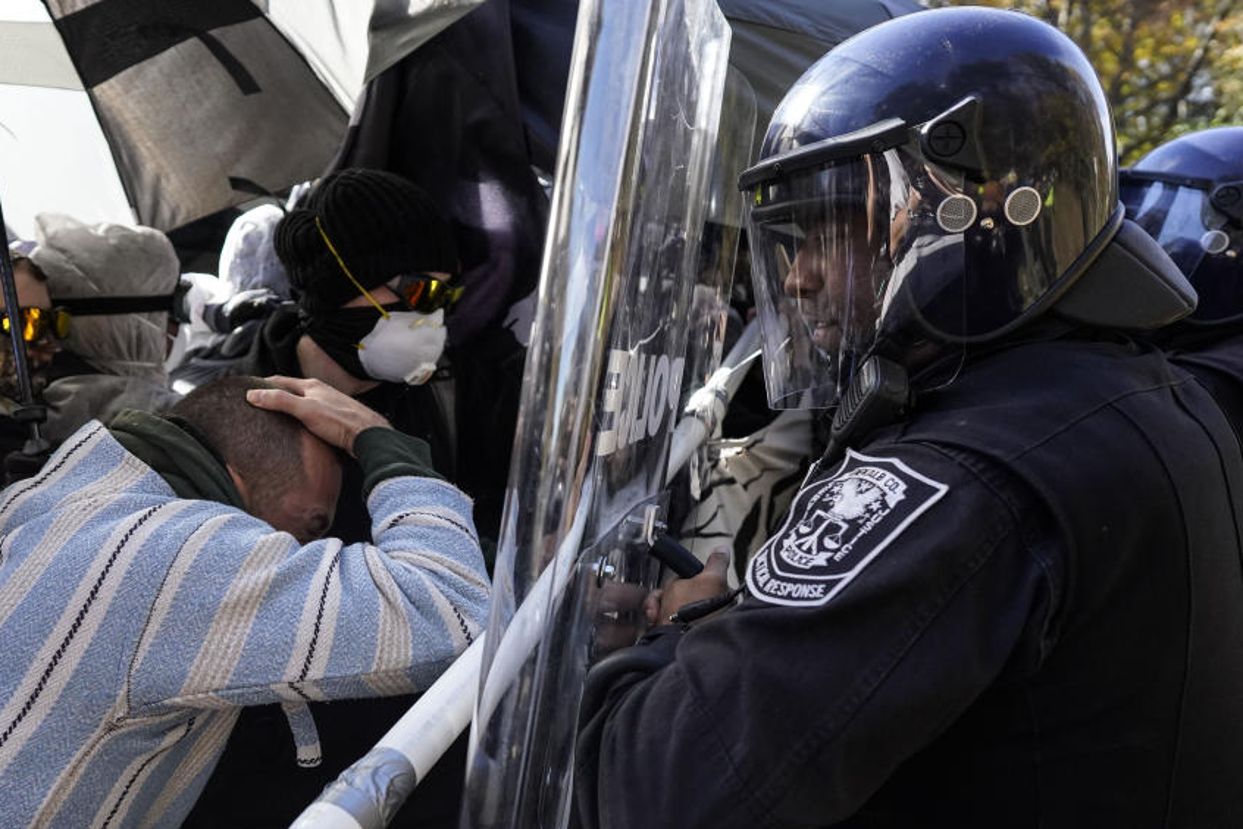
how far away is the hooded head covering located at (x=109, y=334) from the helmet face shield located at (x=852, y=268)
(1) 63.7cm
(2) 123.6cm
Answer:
2
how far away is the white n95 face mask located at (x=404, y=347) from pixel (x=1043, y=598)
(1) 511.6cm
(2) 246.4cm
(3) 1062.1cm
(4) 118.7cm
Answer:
4
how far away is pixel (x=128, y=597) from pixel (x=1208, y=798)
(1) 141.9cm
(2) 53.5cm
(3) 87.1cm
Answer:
3
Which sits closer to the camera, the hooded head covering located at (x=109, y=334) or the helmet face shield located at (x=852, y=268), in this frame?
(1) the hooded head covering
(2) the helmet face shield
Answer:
2
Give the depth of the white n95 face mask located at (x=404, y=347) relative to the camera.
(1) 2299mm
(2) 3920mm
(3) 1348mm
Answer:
1
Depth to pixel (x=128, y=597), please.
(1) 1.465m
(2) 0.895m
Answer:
1
